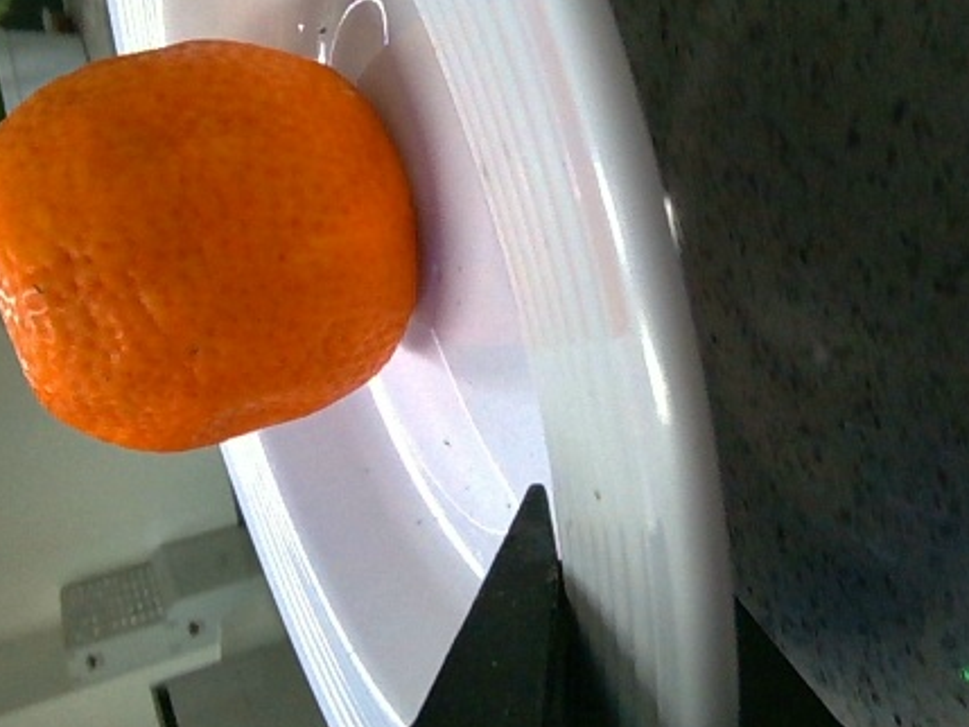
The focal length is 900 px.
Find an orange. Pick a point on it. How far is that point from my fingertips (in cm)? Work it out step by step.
Where the fingertips would meet: at (561, 512), depth ≈ 10.0 cm
Orange: at (184, 238), depth ≈ 12.4 cm
Forward = object depth - fingertip depth = 12.4 - 10.0 = 2.4 cm
Right of the fingertips ≈ -5.0 cm
Down from the fingertips ≈ -3.3 cm
Straight-line distance = √(forward² + right² + down²) = √(2.4² + (-5.0)² + (-3.3)²) = 6.5 cm
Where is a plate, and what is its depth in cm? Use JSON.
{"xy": [563, 211], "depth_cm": 6.2}
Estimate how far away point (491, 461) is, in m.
0.16
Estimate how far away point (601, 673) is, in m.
0.08
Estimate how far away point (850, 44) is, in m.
0.14
